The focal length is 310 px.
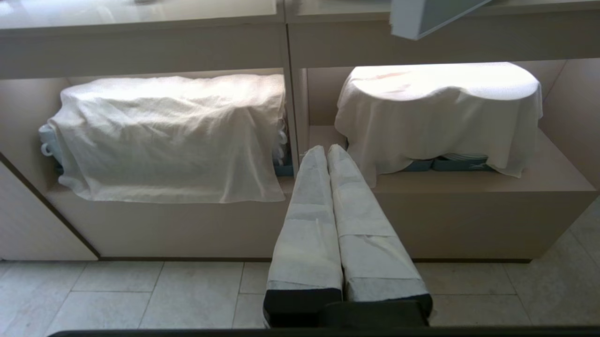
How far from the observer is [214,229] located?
1.05 meters

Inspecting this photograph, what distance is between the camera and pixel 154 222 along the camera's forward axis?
1.03 metres

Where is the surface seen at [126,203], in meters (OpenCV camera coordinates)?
(-0.559, 0.098, 0.965)

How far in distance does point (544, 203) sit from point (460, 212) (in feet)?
0.77

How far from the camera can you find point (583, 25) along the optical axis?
1.820ft

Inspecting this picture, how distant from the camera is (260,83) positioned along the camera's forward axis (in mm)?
948

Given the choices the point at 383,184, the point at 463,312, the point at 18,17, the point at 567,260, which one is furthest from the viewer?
the point at 567,260

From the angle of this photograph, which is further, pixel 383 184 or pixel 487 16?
pixel 383 184

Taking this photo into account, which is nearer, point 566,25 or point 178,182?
point 566,25

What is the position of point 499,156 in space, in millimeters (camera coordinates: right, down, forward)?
(541, -45, 830)

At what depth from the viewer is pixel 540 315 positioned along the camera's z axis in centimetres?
101.1

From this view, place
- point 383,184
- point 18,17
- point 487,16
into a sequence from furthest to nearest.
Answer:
1. point 383,184
2. point 18,17
3. point 487,16

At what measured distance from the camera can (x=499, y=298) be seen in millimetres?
1054

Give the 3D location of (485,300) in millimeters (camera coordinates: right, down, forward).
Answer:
(636, 443, 1052)

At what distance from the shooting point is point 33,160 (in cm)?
91.5

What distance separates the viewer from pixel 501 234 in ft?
3.33

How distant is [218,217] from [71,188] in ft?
1.55

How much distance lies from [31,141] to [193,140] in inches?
19.61

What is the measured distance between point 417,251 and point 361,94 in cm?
61.9

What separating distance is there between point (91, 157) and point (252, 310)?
72.9cm

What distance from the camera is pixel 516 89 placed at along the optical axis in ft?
2.59

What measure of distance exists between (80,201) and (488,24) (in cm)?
118.7

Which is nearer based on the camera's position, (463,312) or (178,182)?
(178,182)
